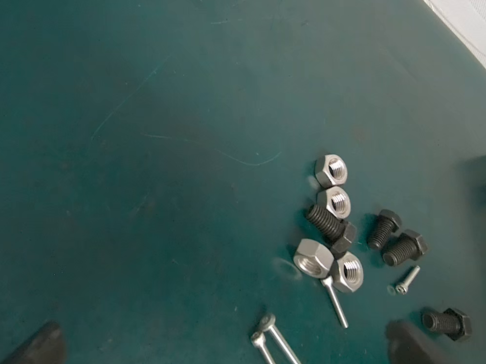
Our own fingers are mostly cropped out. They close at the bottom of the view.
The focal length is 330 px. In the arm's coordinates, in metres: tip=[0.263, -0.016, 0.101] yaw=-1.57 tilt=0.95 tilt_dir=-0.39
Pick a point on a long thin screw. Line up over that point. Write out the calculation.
Long thin screw: at (334, 300)
Spot straight below the gripper: (134, 327)
Error right in the picture ~ 0.140 m
Error up in the picture ~ 0.011 m
Picture right, in the arm's axes = (cos(yaw), sin(yaw)) = (cos(-1.57), sin(-1.57)) = (0.001, -1.000)
Picture up, in the arm's axes = (-sin(yaw), cos(yaw)) = (1.000, 0.001)
Move = error right * picture right + error up * picture up = 0.140 * (0.001, -1.000) + 0.011 * (1.000, 0.001) = (0.011, -0.140) m
Target = tip + move = (0.263, -0.016) + (0.011, -0.140) = (0.274, -0.156) m
Distance to move = sqrt(0.011**2 + (-0.140)**2) = 0.140 m
Lined up to begin with (within 0.02 m)? 0.140 >= 0.02, so no
